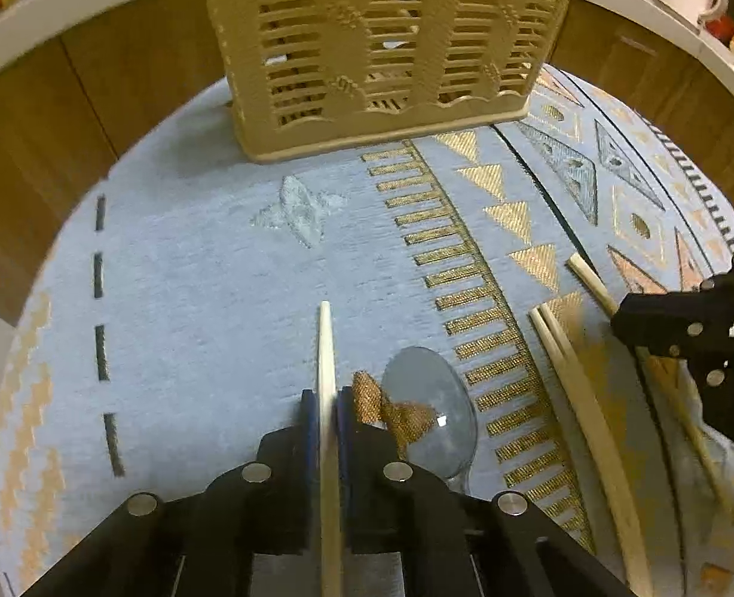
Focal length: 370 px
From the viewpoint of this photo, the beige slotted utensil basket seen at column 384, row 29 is 126 mm away.
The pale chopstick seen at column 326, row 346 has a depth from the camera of 137 mm.
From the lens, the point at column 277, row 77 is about 136 mm away.
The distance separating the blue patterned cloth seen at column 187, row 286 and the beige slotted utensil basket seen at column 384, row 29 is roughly 141 mm.
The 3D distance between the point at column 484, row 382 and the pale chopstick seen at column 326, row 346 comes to 63 mm.
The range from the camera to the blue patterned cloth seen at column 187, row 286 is 144 mm.
